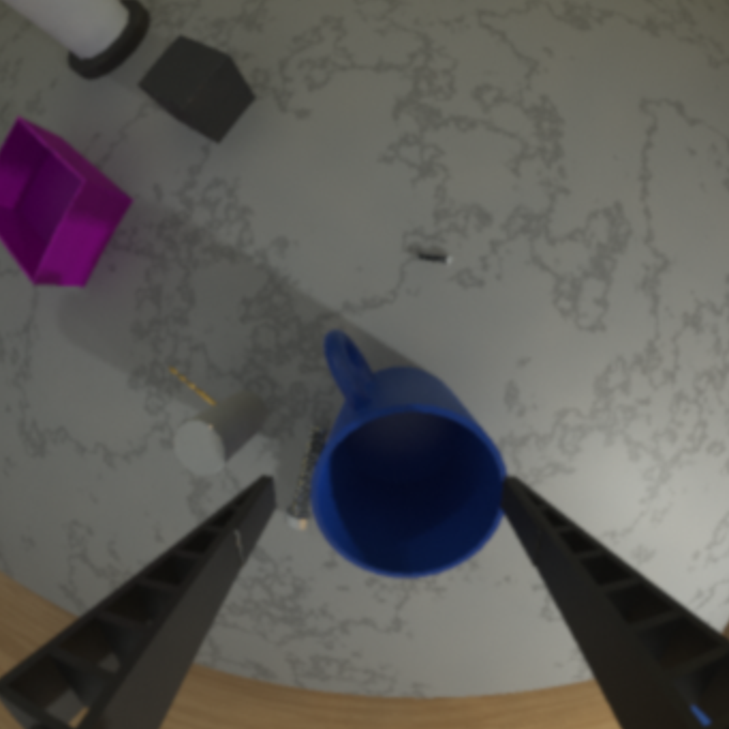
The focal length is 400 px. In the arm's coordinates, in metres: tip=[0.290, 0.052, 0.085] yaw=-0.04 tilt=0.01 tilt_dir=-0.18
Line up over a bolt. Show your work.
Bolt: at (302, 494)
Spot straight below the gripper: (387, 415)
Offset right in the picture ~ -0.058 m
Offset up in the picture ~ -0.055 m
Picture right, in the arm's axes = (cos(yaw), sin(yaw)) = (cos(-0.04), sin(-0.04)) = (0.999, -0.040)
Picture up, in the arm's axes = (-sin(yaw), cos(yaw)) = (0.040, 0.999)
Move = offset right * picture right + offset up * picture up = -0.058 * (0.999, -0.040) + (-0.055) * (0.040, 0.999) = (-0.060, -0.053) m
Goal = tip + move = (0.290, 0.052) + (-0.060, -0.053) = (0.230, -0.001) m
Distance to move = sqrt((-0.060)**2 + (-0.053)**2) = 0.080 m
Lined up already (within 0.02 m)? 0.080 >= 0.02, so no
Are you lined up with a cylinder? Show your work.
Cylinder: at (219, 432)
Spot straight below the gripper: (387, 415)
Offset right in the picture ~ -0.085 m
Offset up in the picture ~ 0.008 m (measured in the arm's xy plane; from this camera angle, the point appears below the landing spot)
Picture right, in the arm's axes = (cos(yaw), sin(yaw)) = (cos(-0.04), sin(-0.04)) = (0.999, -0.040)
Picture up, in the arm's axes = (-sin(yaw), cos(yaw)) = (0.040, 0.999)
Move = offset right * picture right + offset up * picture up = -0.085 * (0.999, -0.040) + 0.008 * (0.040, 0.999) = (-0.085, 0.011) m
Goal = tip + move = (0.290, 0.052) + (-0.085, 0.011) = (0.205, 0.063) m
Distance to move = sqrt((-0.085)**2 + 0.011**2) = 0.086 m
Lined up (within 0.02 m)? 0.086 >= 0.02, so no
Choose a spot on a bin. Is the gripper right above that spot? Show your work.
Bin: at (39, 202)
Spot straight below the gripper: (387, 415)
Offset right in the picture ~ -0.317 m
Offset up in the picture ~ 0.175 m
Picture right, in the arm's axes = (cos(yaw), sin(yaw)) = (cos(-0.04), sin(-0.04)) = (0.999, -0.040)
Picture up, in the arm's axes = (-sin(yaw), cos(yaw)) = (0.040, 0.999)
Move = offset right * picture right + offset up * picture up = -0.317 * (0.999, -0.040) + 0.175 * (0.040, 0.999) = (-0.310, 0.188) m
Goal = tip + move = (0.290, 0.052) + (-0.310, 0.188) = (-0.020, 0.240) m
Distance to move = sqrt((-0.310)**2 + 0.188**2) = 0.363 m
Lined up (within 0.02 m)? 0.363 >= 0.02, so no
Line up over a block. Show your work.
Block: at (199, 88)
Spot straight below the gripper: (387, 415)
Offset right in the picture ~ -0.115 m
Offset up in the picture ~ 0.207 m
Picture right, in the arm's axes = (cos(yaw), sin(yaw)) = (cos(-0.04), sin(-0.04)) = (0.999, -0.040)
Picture up, in the arm's axes = (-sin(yaw), cos(yaw)) = (0.040, 0.999)
Move = offset right * picture right + offset up * picture up = -0.115 * (0.999, -0.040) + 0.207 * (0.040, 0.999) = (-0.107, 0.211) m
Goal = tip + move = (0.290, 0.052) + (-0.107, 0.211) = (0.183, 0.263) m
Distance to move = sqrt((-0.107)**2 + 0.211**2) = 0.237 m
Lined up already (within 0.02 m)? 0.237 >= 0.02, so no
